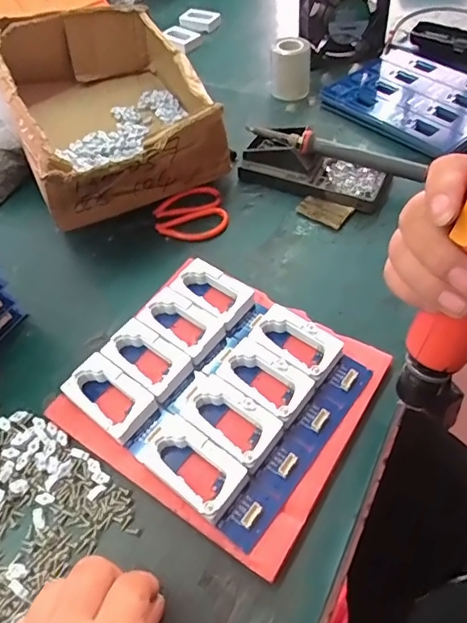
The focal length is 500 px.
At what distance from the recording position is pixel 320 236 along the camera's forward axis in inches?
19.84

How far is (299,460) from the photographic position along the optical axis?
368 mm

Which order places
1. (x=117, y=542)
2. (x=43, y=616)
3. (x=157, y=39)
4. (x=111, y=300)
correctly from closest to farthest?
(x=43, y=616) < (x=117, y=542) < (x=111, y=300) < (x=157, y=39)

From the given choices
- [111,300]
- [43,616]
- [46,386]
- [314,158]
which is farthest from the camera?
[314,158]

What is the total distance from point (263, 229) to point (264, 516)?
28.1 centimetres

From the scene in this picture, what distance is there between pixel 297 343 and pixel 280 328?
1.9 cm

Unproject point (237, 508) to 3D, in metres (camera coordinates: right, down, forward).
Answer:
(0.003, 0.132, 0.351)

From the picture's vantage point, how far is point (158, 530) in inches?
14.09

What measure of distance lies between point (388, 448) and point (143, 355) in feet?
0.679

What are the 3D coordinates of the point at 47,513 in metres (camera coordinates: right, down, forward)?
(-0.131, 0.141, 0.370)

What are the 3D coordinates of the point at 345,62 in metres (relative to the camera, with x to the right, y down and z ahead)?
(0.164, -0.363, 0.703)

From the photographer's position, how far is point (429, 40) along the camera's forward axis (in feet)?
2.195

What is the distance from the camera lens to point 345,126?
60.7 centimetres

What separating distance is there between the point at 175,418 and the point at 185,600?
114mm

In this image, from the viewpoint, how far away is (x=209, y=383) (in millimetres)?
391

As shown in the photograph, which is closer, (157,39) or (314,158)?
(314,158)

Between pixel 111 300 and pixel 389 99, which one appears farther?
pixel 389 99

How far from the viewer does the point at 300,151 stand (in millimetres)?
536

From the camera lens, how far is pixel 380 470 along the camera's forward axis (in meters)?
0.368

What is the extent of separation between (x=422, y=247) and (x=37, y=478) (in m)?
0.313

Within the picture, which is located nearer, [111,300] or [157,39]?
[111,300]

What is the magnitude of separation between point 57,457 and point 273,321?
0.640 feet

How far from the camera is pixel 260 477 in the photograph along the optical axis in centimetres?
36.2
